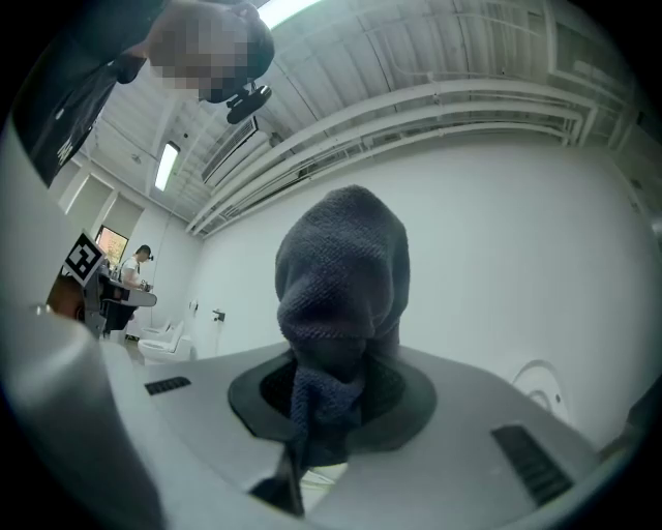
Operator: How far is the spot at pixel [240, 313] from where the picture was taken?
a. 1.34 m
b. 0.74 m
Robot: a
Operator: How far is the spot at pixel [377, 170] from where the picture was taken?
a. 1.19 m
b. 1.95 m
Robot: a
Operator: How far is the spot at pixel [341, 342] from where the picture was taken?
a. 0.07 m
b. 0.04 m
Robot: a
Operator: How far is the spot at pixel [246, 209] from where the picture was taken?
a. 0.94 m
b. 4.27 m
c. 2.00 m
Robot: c
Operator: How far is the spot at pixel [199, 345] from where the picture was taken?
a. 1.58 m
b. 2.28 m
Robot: a
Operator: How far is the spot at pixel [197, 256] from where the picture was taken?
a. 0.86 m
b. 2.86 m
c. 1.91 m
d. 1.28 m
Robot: b
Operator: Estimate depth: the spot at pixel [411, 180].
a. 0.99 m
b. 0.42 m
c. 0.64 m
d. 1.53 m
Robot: a
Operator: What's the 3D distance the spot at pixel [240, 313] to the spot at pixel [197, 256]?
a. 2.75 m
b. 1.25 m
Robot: a
